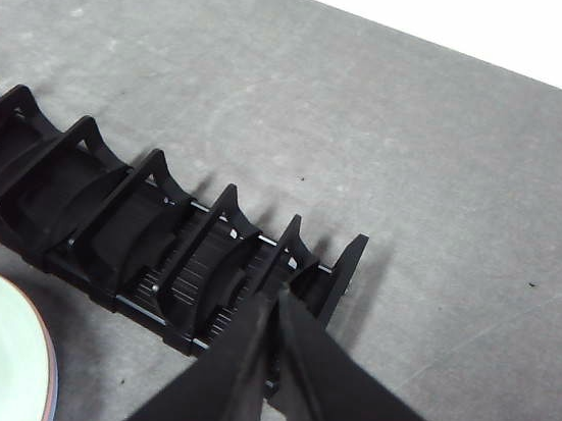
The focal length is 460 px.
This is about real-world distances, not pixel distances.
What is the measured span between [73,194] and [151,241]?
0.072 m

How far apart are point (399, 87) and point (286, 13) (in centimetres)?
19.0

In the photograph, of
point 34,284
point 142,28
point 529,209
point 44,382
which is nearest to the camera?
point 44,382

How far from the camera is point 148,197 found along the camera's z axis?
1.309ft

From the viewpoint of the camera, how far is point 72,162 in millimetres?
378

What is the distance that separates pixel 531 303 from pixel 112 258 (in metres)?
0.351

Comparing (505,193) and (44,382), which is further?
(505,193)

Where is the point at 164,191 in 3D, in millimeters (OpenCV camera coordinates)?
(-100, -17, 391)

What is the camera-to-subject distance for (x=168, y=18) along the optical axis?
583 millimetres

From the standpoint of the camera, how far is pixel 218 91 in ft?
1.696

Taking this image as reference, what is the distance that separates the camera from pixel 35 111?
1.391 ft

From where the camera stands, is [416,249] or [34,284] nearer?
[34,284]

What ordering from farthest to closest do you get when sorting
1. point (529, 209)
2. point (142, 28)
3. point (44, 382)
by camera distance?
point (142, 28) → point (529, 209) → point (44, 382)

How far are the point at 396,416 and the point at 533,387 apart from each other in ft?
1.171

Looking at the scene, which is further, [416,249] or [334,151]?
[334,151]

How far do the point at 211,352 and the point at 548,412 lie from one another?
360mm

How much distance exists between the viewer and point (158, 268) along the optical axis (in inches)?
15.09

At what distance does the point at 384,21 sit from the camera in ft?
2.020

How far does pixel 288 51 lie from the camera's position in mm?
566

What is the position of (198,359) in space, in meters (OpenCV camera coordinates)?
(-0.015, 0.028, 0.087)

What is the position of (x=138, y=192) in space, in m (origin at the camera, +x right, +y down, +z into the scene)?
(-0.125, -0.016, 0.399)

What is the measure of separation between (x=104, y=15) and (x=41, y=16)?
76 millimetres

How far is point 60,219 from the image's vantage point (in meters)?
0.358
